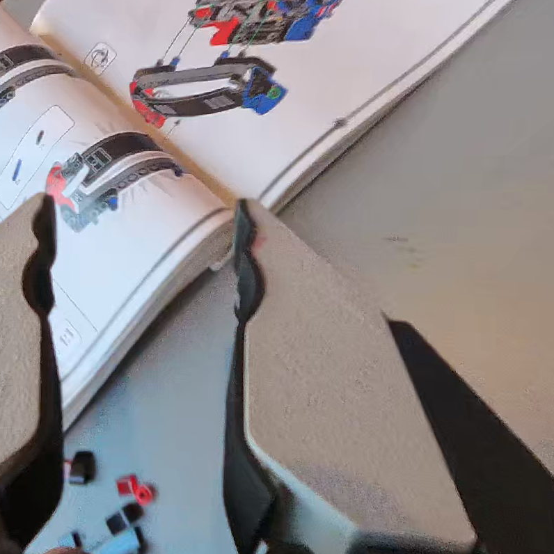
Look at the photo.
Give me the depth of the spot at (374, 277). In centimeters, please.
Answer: 26.5 cm
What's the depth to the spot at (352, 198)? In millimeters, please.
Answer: 276 mm
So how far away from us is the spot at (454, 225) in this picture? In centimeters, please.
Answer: 26.8 cm
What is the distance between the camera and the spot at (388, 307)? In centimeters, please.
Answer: 26.1 cm
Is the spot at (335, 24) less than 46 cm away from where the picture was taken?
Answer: yes
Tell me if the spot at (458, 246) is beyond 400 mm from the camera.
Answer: no
